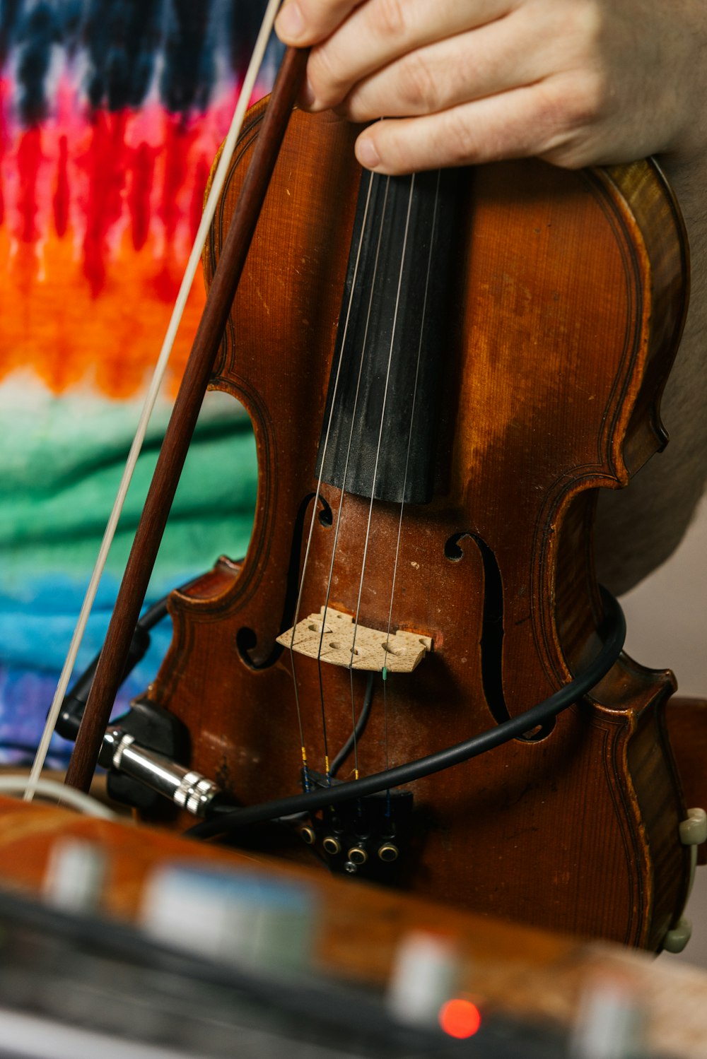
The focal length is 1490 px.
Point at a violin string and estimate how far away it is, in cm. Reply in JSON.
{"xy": [314, 509], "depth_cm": 42.9}
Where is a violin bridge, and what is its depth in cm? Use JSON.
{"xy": [355, 643], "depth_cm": 41.1}
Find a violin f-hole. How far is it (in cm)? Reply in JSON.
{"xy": [491, 630], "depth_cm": 41.2}
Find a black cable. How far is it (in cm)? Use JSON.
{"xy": [442, 756], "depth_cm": 39.1}
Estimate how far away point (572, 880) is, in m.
0.41
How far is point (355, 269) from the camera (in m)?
0.40
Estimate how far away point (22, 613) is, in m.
0.56
